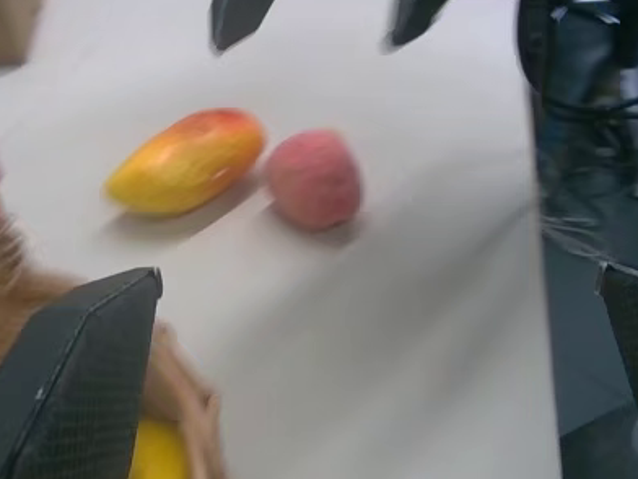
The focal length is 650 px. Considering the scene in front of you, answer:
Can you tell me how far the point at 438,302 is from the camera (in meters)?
0.376

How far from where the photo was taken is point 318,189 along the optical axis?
0.386 metres

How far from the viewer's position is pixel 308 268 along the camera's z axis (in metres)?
0.398

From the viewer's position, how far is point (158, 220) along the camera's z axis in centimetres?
43.1

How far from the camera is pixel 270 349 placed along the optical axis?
0.350 meters

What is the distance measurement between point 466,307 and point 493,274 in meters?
0.034

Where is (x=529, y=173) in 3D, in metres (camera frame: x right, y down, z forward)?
(0.151, -0.048, 0.466)

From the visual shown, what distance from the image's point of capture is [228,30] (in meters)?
0.263

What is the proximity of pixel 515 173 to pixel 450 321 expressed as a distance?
152 mm

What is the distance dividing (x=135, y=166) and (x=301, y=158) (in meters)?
0.101

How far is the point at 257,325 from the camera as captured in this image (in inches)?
14.33

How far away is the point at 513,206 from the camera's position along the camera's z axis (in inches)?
17.32

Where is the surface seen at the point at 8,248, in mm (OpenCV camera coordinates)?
(-107, 3, 217)

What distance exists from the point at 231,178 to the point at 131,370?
1.112 ft

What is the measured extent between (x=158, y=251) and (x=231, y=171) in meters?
0.069

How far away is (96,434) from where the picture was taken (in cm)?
7.2

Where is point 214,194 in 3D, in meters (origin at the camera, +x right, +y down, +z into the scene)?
(-0.069, -0.029, 0.417)

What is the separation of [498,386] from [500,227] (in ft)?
0.413
